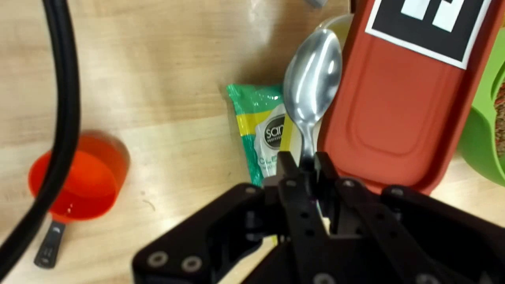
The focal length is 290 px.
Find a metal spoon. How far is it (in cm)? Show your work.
Position in the image: (313, 77)
Opposite edges: (283, 81), (333, 98)
Size in pixels = √((333 - 283)² + (98 - 81)²) = 53 px
Physical size ≈ 3.0 cm
Distance from the camera = focal length × physical size / size in pixels = 290 × 3.0 / 53 = 16.4 cm
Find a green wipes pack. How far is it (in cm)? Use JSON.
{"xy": [253, 102], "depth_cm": 28.8}
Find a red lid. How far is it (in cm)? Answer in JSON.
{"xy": [388, 118], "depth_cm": 24.7}
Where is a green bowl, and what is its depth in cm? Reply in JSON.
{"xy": [479, 138], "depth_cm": 32.0}
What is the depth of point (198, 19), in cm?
29.2
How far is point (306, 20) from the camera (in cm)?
32.2
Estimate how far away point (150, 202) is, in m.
0.316
